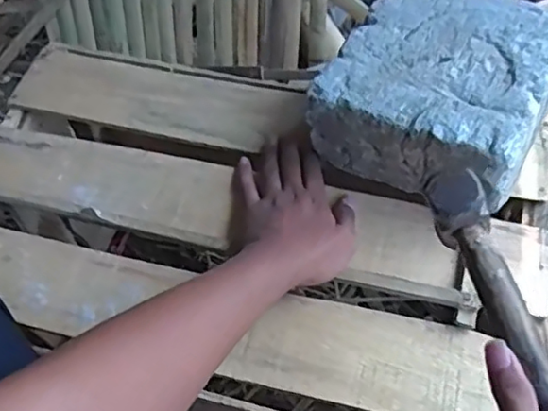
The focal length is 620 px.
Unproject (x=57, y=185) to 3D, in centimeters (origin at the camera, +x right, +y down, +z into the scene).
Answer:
(-22.7, -2.0, 64.3)

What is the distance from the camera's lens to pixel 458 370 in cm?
51.6

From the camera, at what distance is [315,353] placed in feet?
1.762

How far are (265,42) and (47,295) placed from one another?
604 mm

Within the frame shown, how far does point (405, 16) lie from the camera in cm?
61.8

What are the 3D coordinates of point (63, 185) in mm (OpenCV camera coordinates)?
(-221, -21, 644)

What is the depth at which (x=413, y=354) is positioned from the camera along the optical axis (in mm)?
530

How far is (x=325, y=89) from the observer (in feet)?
1.876

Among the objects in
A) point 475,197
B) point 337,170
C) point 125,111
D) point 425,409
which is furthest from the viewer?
point 125,111

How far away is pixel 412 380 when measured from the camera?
0.517 meters

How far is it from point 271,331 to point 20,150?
345mm

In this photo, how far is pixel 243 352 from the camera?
53.6 centimetres

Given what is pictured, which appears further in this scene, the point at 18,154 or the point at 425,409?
the point at 18,154

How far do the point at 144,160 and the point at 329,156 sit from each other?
0.196 meters

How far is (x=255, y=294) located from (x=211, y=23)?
0.681 meters

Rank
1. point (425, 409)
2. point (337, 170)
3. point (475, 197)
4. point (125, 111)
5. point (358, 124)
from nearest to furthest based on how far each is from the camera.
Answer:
point (475, 197)
point (425, 409)
point (358, 124)
point (337, 170)
point (125, 111)

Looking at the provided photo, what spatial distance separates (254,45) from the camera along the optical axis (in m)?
1.033

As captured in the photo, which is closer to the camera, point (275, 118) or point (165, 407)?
point (165, 407)

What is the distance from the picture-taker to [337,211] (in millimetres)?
600

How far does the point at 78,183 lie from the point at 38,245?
78 millimetres

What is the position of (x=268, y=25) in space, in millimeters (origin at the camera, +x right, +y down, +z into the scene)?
(-9, -289, 1013)

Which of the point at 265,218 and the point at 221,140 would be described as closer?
the point at 265,218

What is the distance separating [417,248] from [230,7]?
59.7cm
